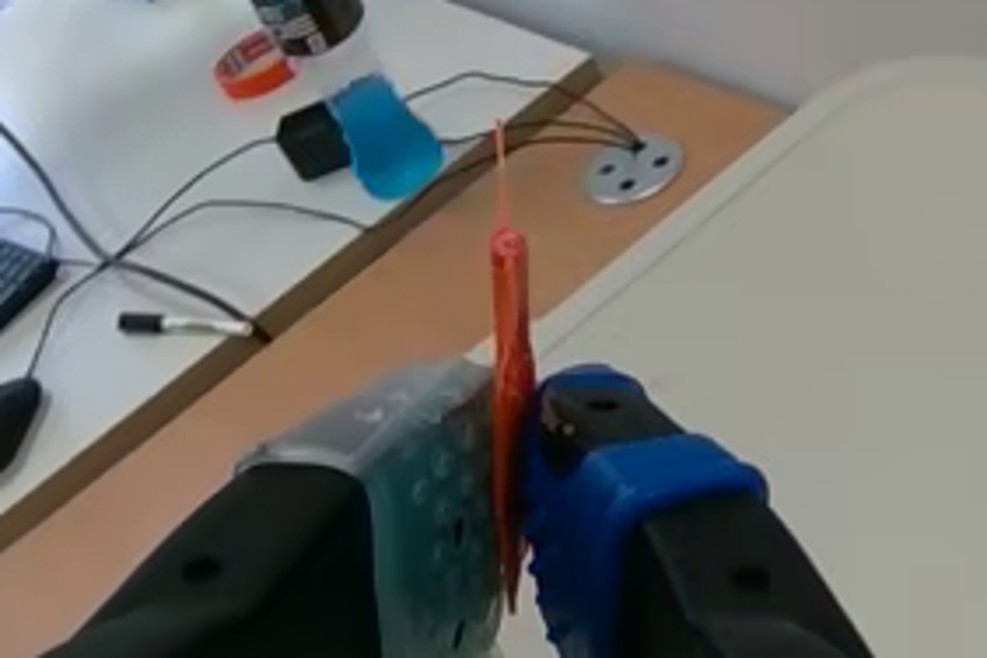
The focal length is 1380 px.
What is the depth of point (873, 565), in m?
0.41
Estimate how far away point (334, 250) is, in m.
1.03
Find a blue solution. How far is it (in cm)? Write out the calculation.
Location: (393, 148)
Edges: (340, 91), (421, 188)
Size in pixels = √((421 − 340)² + (188 − 91)²) = 126 px
Real size ≈ 9.3 cm
Distance = focal length × real size ÷ size in pixels = 1380 × 9.3 ÷ 126 = 101.9 cm
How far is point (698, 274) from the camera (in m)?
0.53
